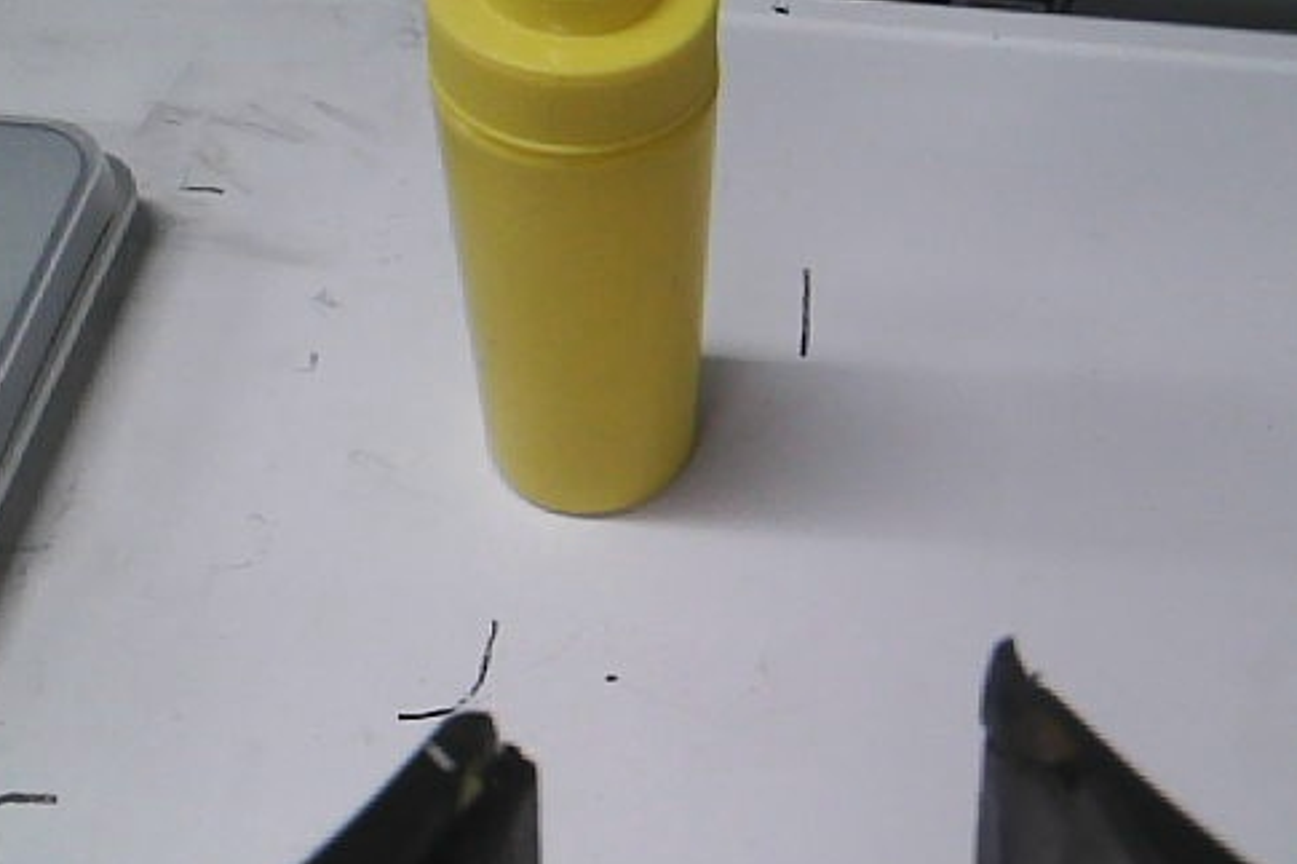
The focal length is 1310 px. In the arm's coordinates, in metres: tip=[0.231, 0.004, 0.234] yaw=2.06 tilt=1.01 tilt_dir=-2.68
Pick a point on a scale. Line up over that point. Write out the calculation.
Scale: pixel (4, 215)
Going straight down, the gripper lands: below the picture
Error right in the picture ≈ -0.208 m
Error up in the picture ≈ 0.243 m
Picture right, in the arm's axes = (cos(yaw), sin(yaw)) = (cos(2.06), sin(2.06)) = (-0.470, 0.883)
Picture up, in the arm's axes = (-sin(yaw), cos(yaw)) = (-0.883, -0.470)
Move = error right × picture right + error up × picture up = -0.208 × (-0.470, 0.883) + 0.243 × (-0.883, -0.470) = (-0.117, -0.298) m
Target = tip + move = (0.231, 0.004) + (-0.117, -0.298) = (0.114, -0.294) m
Distance to move = √((-0.117)² + (-0.298)²) = 0.320 m
Lined up to begin with (within 0.02 m)? 0.320 ≥ 0.02, so no
